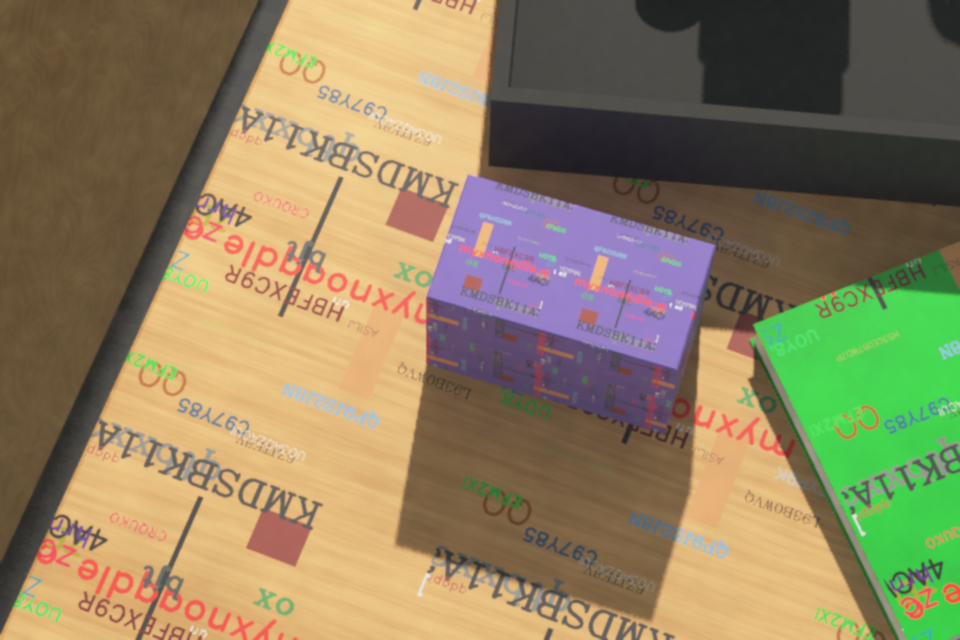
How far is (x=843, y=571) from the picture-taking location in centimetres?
152.1

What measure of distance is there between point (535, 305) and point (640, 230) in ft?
0.194

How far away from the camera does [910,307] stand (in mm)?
1546

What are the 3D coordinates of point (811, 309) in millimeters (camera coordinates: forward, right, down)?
(1545, 153, -5)

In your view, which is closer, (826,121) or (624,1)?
(826,121)

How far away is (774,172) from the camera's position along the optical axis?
5.144 feet

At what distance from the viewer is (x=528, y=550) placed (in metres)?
1.522

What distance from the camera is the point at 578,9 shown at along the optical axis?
1618 millimetres

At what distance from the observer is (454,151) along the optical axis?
1.593 metres

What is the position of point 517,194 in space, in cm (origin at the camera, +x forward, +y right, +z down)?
(149.3, 1.7, -5.6)

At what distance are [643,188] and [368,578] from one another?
0.761 ft

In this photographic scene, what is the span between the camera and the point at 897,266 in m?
1.575

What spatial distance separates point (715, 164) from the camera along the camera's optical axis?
156.5 centimetres

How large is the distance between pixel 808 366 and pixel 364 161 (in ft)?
0.769

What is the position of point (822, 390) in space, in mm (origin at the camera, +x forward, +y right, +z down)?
(1530, 157, 32)

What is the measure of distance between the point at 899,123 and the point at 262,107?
0.306 m

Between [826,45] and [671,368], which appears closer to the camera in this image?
[671,368]

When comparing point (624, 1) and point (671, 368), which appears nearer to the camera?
point (671, 368)

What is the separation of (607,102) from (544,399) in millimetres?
142

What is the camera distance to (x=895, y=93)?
160.4 cm

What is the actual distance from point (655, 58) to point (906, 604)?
29.8 centimetres
